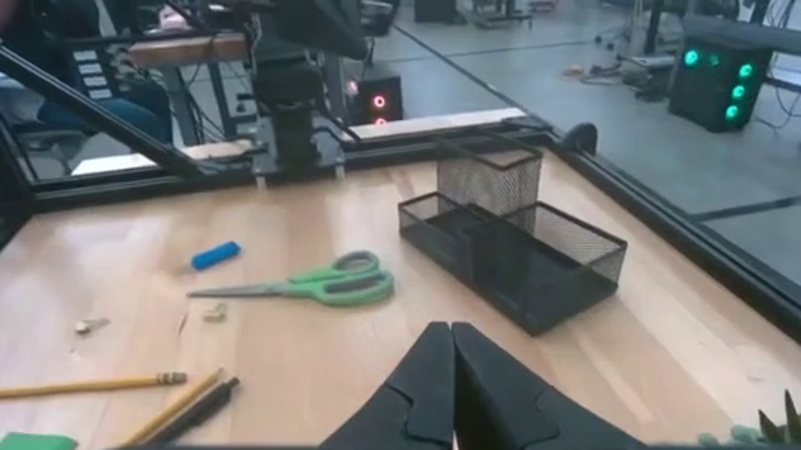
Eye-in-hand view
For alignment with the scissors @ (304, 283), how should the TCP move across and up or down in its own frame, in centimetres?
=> left by 10.9 centimetres and down by 12.1 centimetres
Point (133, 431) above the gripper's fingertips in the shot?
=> no
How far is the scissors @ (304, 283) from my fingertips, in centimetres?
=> 36.8 centimetres
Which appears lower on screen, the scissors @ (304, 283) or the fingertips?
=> the fingertips
